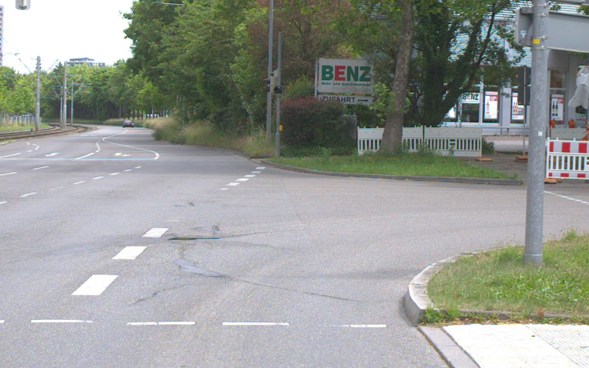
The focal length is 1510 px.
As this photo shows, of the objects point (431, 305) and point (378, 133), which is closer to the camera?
point (431, 305)

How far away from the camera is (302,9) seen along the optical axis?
167 feet

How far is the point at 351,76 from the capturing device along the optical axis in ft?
181

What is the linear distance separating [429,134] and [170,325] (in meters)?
38.6

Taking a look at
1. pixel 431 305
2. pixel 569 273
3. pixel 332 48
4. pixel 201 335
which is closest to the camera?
pixel 201 335

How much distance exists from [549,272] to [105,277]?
4.10m

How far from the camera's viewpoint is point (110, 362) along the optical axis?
9709 mm

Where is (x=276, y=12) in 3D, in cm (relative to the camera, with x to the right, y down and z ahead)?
(-74, -689, 6109)

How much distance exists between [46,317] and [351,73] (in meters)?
44.2

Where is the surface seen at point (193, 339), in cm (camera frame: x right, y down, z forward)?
(-71, 108, 1051)

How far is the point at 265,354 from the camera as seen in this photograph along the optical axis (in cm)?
997

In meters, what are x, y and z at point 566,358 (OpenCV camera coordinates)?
(1.75, 1.11, 9.79)

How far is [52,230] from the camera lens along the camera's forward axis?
776 inches

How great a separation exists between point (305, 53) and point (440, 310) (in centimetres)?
4799

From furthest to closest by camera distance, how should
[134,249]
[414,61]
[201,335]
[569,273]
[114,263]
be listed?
[414,61], [134,249], [114,263], [569,273], [201,335]

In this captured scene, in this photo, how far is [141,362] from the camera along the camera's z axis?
9735 millimetres

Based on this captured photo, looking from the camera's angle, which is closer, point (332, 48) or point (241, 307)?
point (241, 307)

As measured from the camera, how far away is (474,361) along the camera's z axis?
31.6 feet

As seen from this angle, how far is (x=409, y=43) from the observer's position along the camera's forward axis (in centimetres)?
5266

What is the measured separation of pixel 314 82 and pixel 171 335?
149 ft

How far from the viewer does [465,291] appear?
12.3m

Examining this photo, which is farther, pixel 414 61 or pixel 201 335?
pixel 414 61

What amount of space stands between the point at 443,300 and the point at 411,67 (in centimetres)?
3514
